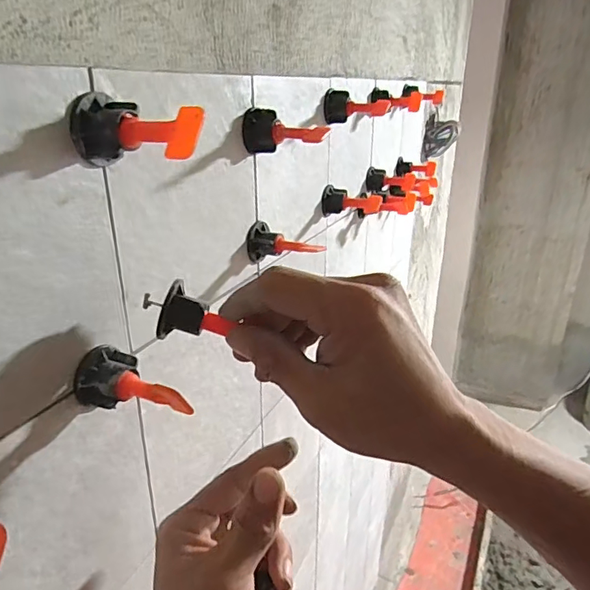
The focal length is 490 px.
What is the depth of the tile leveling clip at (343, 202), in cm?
51.0
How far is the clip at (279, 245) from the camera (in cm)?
38.0
